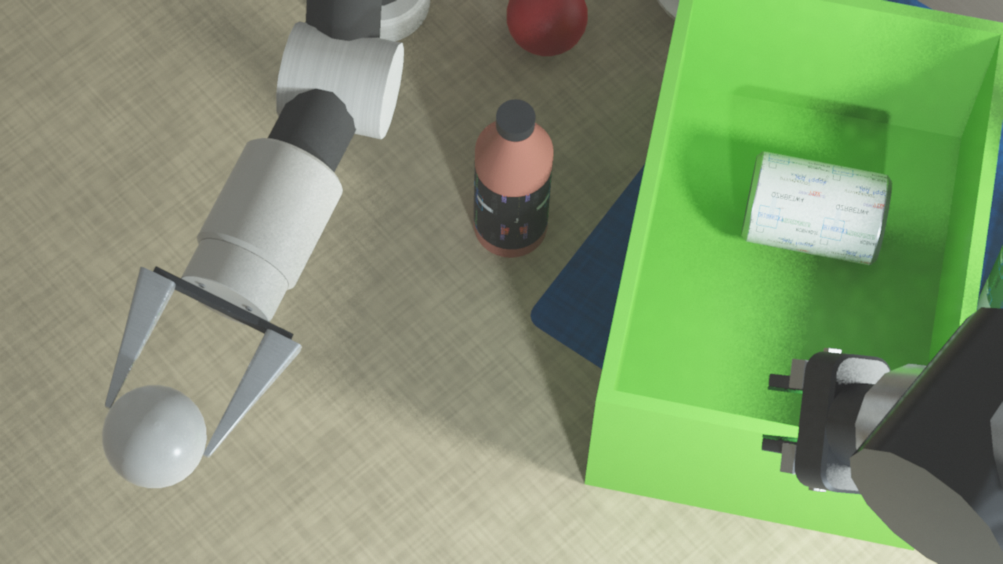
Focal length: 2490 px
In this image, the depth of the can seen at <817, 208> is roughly 198 centimeters.
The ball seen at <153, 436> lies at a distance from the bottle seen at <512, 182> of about 45 centimeters.
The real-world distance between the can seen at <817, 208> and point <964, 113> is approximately 17 centimeters.
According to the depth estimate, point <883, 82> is 204 centimeters from the camera.
